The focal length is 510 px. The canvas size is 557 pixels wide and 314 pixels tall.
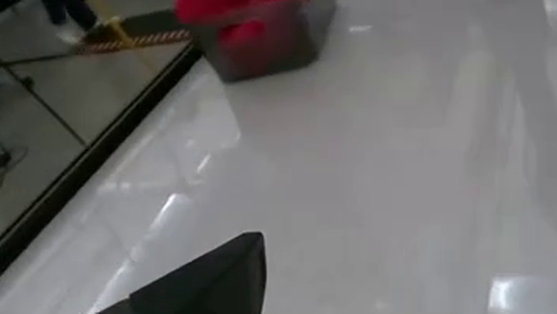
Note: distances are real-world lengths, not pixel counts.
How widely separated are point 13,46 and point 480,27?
16.257ft

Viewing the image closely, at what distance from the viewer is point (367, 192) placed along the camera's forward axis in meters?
0.39

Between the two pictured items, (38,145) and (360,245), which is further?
(38,145)

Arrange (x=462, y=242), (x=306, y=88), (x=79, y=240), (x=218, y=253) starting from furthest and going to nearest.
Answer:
(x=306, y=88), (x=79, y=240), (x=462, y=242), (x=218, y=253)

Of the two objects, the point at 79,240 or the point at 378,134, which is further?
the point at 79,240

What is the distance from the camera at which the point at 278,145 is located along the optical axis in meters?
0.48

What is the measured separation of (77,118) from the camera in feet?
10.40

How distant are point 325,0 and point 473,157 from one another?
0.34 meters

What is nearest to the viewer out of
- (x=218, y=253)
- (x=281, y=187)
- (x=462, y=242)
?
(x=218, y=253)

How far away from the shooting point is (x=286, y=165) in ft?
1.49

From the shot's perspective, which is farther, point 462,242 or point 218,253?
point 462,242

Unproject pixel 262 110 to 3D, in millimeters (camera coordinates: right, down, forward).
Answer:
(-14, -48, 545)

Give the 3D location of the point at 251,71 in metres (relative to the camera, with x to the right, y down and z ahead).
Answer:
(-0.028, -0.098, 0.601)

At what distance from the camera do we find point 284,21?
0.55 meters

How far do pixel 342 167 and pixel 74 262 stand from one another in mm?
242

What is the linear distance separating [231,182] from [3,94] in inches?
163.48

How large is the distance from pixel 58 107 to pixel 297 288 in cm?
338.0

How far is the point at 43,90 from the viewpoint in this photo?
3815 mm

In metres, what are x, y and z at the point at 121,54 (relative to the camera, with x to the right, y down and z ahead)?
(-1.053, -0.704, 3.767)

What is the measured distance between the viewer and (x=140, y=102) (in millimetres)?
641

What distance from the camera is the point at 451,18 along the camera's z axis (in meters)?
0.55

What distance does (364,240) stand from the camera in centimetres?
34.9

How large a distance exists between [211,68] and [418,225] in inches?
16.32
